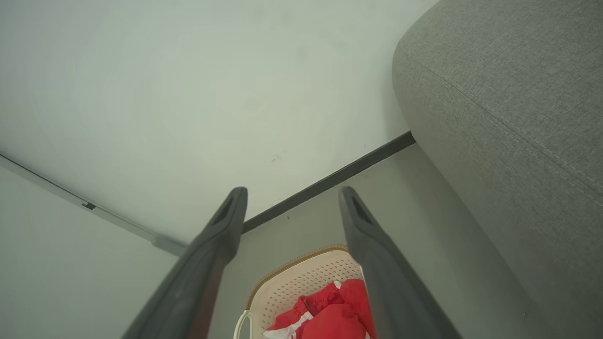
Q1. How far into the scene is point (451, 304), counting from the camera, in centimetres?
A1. 41.3 centimetres

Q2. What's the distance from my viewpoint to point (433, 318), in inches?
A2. 2.1 inches

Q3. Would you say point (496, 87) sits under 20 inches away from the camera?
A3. yep

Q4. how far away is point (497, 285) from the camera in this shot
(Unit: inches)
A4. 15.2 inches

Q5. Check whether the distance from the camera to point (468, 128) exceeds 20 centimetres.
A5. yep

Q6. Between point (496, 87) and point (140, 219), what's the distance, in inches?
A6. 42.2 inches

